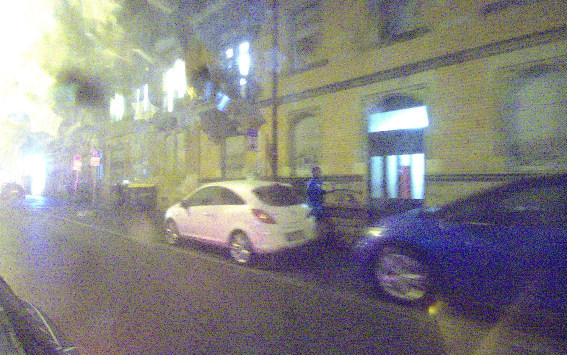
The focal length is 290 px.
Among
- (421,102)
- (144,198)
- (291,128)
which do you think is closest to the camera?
(421,102)

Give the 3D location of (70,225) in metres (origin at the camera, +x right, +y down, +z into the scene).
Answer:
(-7.43, 1.70, 10.47)

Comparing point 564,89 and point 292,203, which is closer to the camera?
point 292,203

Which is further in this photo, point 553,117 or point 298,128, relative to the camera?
point 298,128

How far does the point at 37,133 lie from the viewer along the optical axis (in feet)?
120

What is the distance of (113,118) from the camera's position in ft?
67.0

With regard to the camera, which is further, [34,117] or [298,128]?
[34,117]

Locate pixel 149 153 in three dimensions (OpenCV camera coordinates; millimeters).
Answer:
(-7160, -1249, 16299)

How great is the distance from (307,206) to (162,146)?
11.7 metres

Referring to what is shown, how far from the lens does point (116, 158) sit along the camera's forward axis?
793 inches

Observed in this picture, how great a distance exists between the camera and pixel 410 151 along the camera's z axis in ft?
24.2

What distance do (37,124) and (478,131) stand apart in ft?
152

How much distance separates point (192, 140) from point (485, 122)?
428 inches

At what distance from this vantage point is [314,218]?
5.74 m

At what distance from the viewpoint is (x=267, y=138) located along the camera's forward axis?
10.2m

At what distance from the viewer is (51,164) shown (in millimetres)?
31371

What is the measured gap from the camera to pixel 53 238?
8.01m

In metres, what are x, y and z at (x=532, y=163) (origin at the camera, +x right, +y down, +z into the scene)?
(5.04, -0.25, 5.85)

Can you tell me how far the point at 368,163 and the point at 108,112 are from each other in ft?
64.0

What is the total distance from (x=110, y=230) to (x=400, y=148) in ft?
28.8

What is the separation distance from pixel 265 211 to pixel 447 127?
4.69 meters

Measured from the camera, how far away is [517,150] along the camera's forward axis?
19.8 feet

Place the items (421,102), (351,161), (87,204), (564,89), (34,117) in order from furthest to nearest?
1. (34,117)
2. (87,204)
3. (351,161)
4. (421,102)
5. (564,89)
